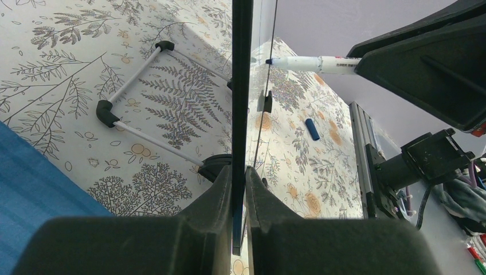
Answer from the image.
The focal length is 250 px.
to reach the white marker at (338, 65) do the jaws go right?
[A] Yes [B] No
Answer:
A
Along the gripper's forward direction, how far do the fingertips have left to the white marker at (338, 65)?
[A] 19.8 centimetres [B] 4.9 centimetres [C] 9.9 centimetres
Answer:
B
